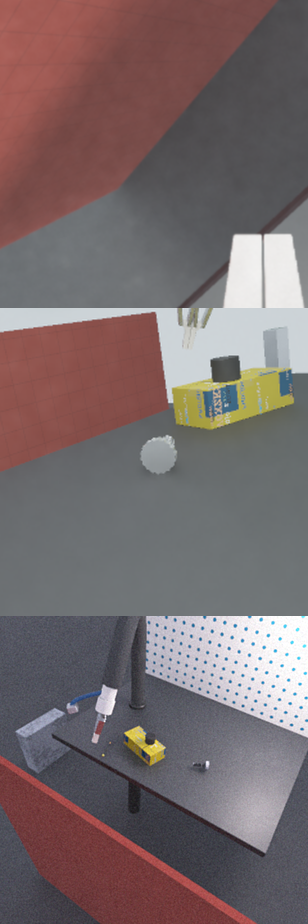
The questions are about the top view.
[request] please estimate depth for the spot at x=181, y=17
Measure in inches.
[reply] 29.2
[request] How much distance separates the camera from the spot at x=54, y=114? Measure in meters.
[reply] 0.700
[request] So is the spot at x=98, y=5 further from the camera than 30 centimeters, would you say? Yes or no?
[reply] Yes.
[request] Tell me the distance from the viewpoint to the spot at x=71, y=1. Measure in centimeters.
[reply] 51.2
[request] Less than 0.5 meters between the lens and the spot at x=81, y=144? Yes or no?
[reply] No.
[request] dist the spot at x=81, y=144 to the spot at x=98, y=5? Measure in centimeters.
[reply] 36.7
